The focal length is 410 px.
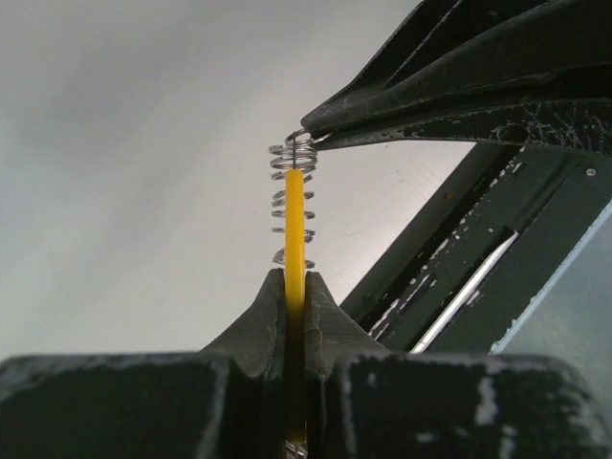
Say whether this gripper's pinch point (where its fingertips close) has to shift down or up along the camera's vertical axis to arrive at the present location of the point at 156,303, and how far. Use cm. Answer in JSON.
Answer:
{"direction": "down", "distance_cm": 4.9}

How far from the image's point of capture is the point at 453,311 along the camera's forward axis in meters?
0.424

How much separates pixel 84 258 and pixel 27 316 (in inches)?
2.75

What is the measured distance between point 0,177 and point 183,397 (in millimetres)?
409

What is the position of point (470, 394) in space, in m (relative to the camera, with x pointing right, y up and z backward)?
(0.013, -0.013, -0.032)

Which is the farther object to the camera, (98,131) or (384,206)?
(384,206)

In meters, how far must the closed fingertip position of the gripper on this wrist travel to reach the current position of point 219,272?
0.248

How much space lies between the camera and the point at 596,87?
0.123 m

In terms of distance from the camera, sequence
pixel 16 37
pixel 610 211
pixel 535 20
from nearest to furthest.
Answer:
pixel 535 20 → pixel 16 37 → pixel 610 211

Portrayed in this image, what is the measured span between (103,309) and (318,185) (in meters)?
0.227

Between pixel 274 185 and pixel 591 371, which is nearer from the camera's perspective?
pixel 274 185

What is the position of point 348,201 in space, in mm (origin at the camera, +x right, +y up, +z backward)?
(41, 27, -403)

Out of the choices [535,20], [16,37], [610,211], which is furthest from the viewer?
[610,211]

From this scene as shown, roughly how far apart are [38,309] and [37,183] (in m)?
0.111

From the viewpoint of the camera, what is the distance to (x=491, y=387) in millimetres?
32

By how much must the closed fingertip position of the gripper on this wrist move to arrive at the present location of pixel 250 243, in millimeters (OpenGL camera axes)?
(-49, 5, -238)

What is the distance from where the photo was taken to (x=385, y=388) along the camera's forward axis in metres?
0.032

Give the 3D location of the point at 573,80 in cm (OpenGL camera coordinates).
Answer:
(8.4, 4.7, -12.9)

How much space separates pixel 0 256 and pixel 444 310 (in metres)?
0.416

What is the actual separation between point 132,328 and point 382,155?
28.6 cm

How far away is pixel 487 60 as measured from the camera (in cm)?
13.3

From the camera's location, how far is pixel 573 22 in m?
0.114

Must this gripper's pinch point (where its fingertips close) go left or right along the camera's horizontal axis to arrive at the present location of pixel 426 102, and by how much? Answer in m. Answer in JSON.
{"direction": "right", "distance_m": 0.048}

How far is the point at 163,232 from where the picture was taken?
1.225 feet

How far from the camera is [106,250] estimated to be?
365 mm

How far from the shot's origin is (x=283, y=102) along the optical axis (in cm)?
38.7
